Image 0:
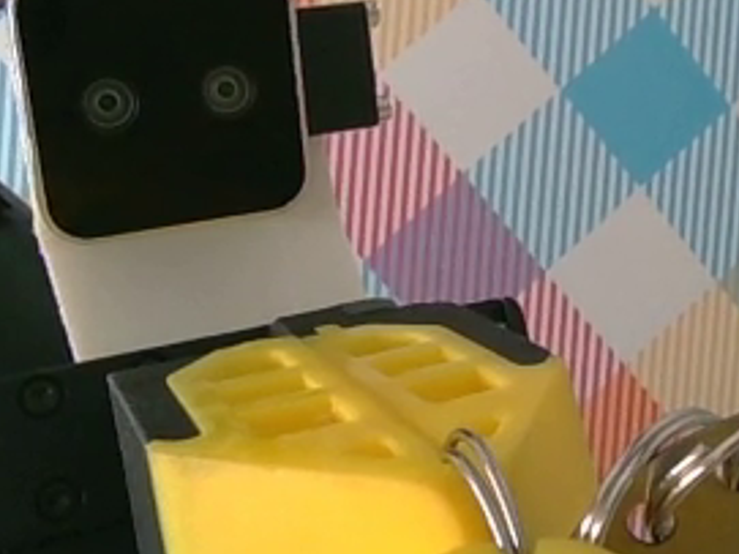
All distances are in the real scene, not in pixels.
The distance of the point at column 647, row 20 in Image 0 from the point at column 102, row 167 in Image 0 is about 604 mm.
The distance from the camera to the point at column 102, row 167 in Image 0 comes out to 173 mm.
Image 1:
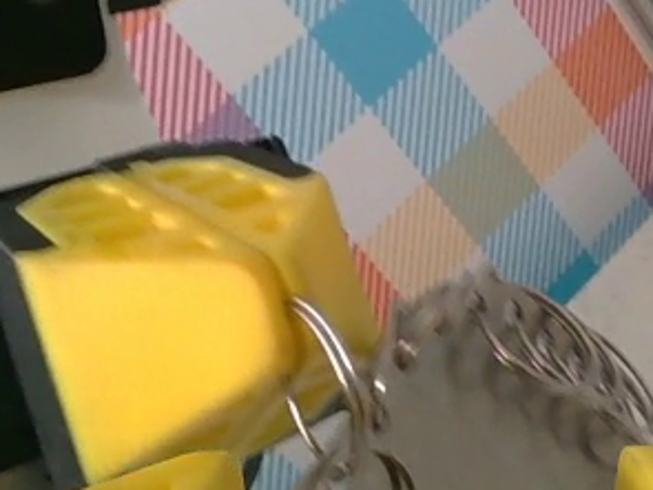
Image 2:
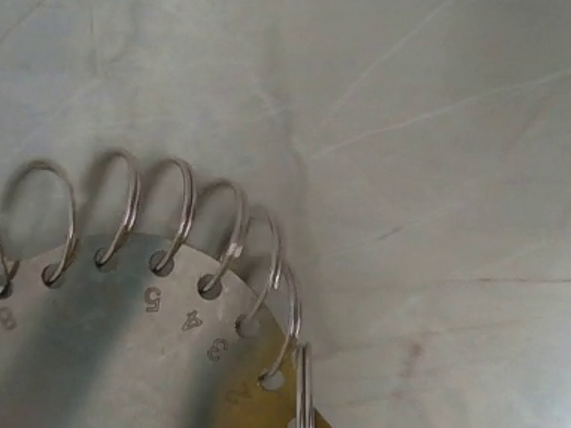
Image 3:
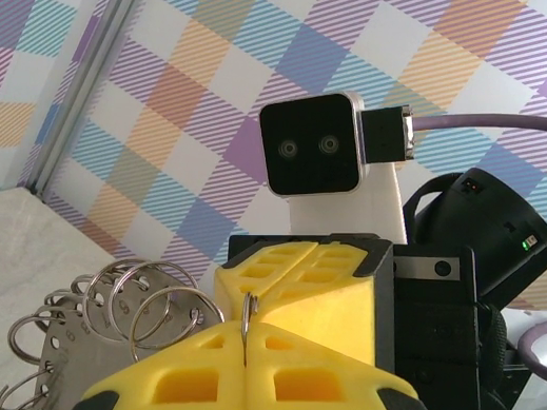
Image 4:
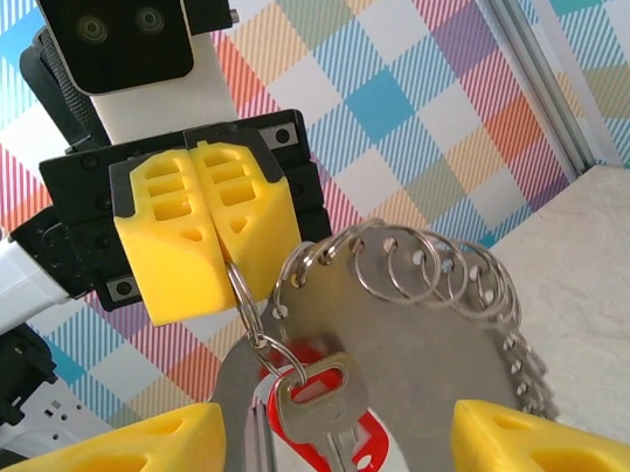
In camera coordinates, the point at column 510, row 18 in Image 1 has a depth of 799 mm.
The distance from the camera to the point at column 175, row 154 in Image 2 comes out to 116 mm.
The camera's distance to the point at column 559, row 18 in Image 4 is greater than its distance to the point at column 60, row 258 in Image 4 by 372 mm.
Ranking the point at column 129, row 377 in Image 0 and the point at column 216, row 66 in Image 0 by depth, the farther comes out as the point at column 216, row 66 in Image 0.
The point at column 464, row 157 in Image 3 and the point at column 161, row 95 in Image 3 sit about 521 mm from each other.
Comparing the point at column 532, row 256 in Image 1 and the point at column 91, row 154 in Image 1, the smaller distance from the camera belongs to the point at column 91, row 154 in Image 1.
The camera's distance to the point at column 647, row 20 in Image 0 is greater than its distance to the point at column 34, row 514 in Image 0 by 544 mm.
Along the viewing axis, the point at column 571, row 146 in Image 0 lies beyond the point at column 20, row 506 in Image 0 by 550 mm.
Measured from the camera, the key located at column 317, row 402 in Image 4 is 131 mm away.
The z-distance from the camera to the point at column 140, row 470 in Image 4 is 67 mm.
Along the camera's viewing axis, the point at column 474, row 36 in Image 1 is 792 mm out.
